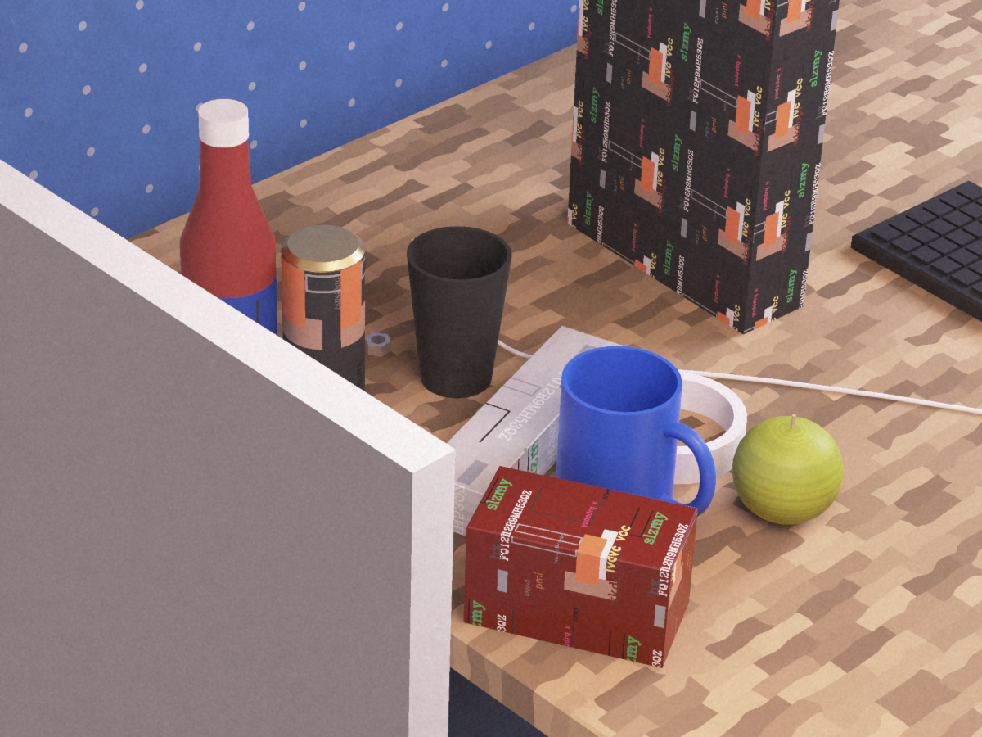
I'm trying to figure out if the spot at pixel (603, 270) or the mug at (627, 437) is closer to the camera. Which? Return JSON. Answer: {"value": "mug at (627, 437)"}
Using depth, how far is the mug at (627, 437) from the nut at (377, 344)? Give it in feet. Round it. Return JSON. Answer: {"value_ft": 1}
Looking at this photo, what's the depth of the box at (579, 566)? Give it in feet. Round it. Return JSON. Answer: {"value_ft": 5}
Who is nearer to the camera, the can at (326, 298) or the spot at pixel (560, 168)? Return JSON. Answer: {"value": "can at (326, 298)"}
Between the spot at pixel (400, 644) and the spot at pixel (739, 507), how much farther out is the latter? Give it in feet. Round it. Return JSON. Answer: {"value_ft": 2}
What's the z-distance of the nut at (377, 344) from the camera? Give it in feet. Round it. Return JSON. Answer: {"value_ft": 6}
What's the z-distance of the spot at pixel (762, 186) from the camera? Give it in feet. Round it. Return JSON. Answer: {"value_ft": 6}
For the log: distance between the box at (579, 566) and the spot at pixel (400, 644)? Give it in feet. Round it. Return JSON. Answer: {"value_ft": 2}
